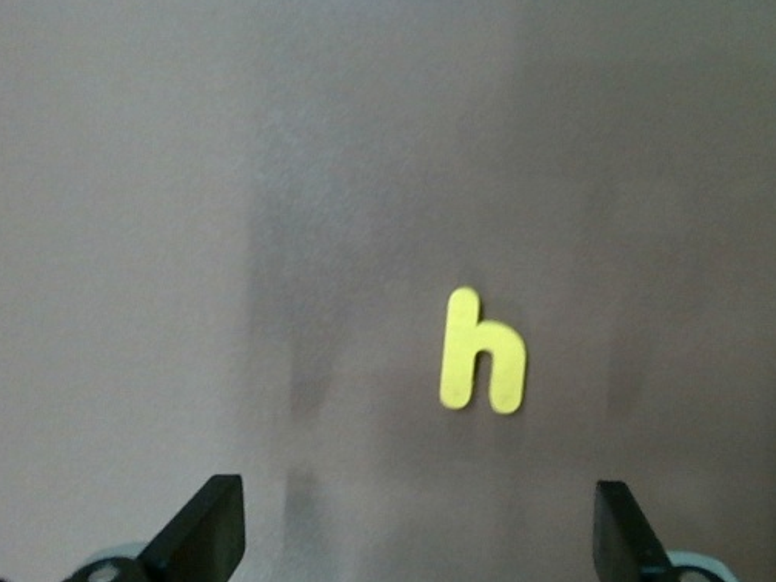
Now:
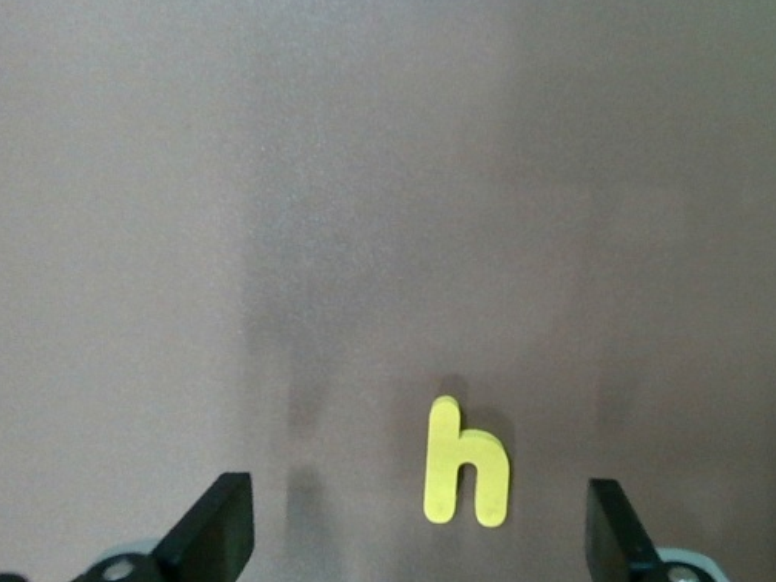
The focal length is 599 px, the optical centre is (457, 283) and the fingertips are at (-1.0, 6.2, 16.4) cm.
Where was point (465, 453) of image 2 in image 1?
[482, 340]
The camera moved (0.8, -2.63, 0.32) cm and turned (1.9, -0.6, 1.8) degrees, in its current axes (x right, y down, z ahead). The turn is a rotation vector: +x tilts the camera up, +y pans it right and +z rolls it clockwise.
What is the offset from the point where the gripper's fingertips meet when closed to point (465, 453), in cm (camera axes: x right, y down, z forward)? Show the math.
In image 1: (482, 340)
Lens distortion: small
Without the rotation = (482, 340) rotated by (-1.9, 0.6, -1.8) degrees = (490, 359)
Parallax in y = 359 − 453 = -94 px
Pixels from centre = 359 − 283 = 76 px
Depth = (focal length × move down − pixels from centre × move ahead) ÷ parallax = (599 × (-2.63) − 76 × 0.32) ÷ (-94) = (-1575.37 − 24.32) ÷ (-94) = -1599.69 ÷ (-94) = 17.0 cm
Right of the camera = (x − centre x) × depth ÷ focal length = (465 − 457) × 17.0 ÷ 599 = 0.2 cm
Down from the camera = (y − centre y) × depth ÷ focal length = (453 − 283) × 17.0 ÷ 599 = 4.8 cm
Offset = (right, down, depth) − fingertips = (0.2, 4.8, 17.0) − (-1.0, 6.2, 16.4) = (1.2, -1.4, 0.6) cm
Would the fingertips close on that exact spot? maybe
